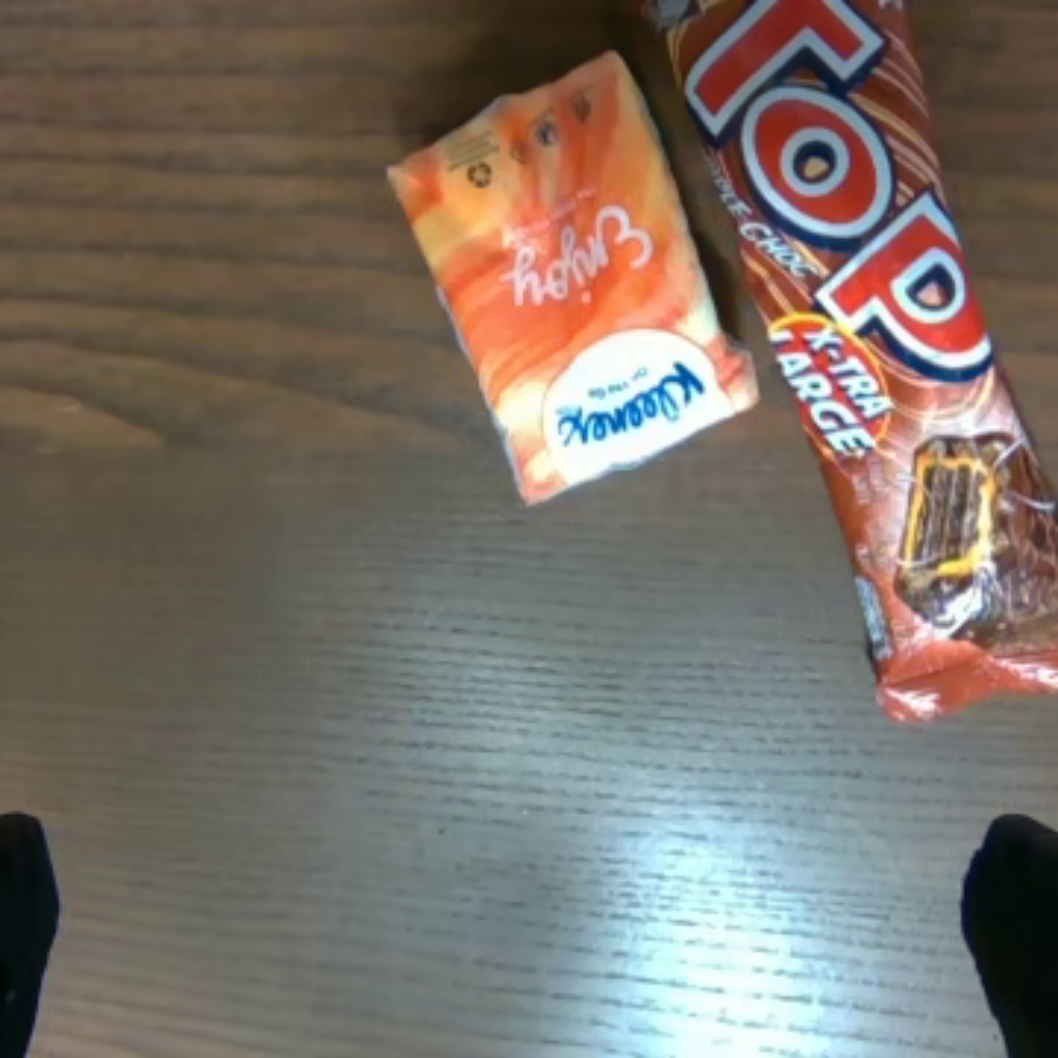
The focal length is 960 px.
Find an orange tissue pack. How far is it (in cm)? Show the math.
Location: (542, 204)
Edges: (500, 101), (648, 457)
Span in the image = √((648 - 500)² + (457 - 101)²) = 386 px
Physical span ≈ 7.5 cm
Depth = focal length · physical span / span in the image = 960 · 7.5 / 386 = 18.7 cm
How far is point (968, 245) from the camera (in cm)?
20.0
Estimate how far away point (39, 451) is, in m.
0.24
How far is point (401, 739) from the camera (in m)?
0.24
